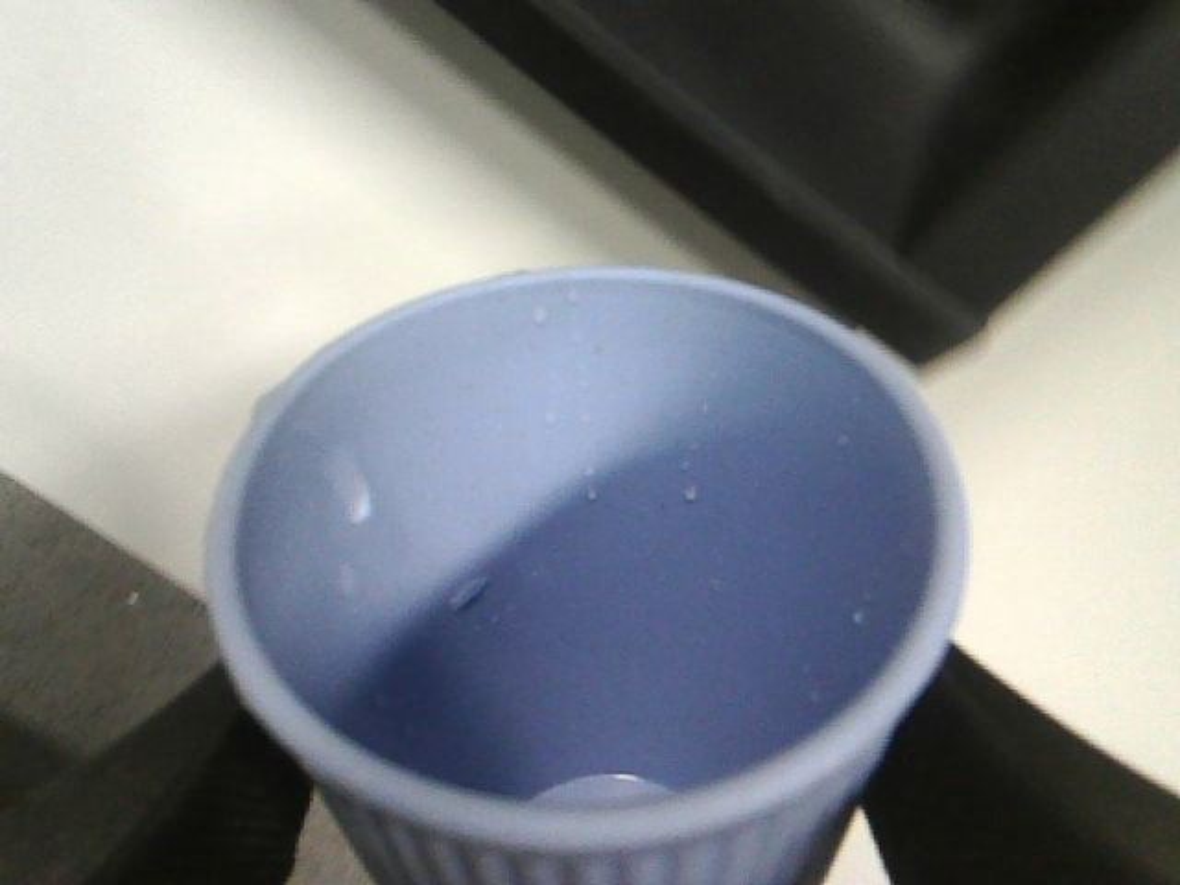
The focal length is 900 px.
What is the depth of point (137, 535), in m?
0.45
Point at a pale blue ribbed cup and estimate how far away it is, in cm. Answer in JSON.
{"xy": [587, 554], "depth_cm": 15.9}
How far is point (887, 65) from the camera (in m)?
0.29
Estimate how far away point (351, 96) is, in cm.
34.7
